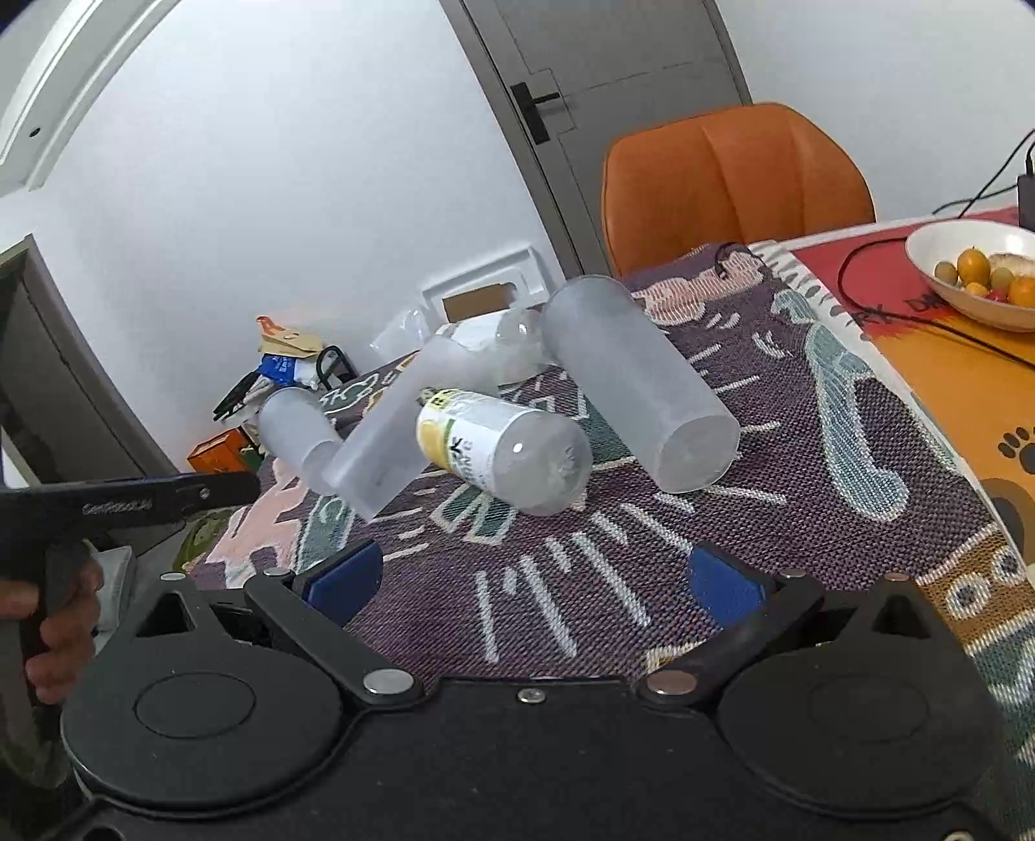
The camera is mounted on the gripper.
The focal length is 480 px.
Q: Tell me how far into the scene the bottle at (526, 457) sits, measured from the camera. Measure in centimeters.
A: Roughly 27.1 centimeters
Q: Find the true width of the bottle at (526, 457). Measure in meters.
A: Roughly 0.056 meters
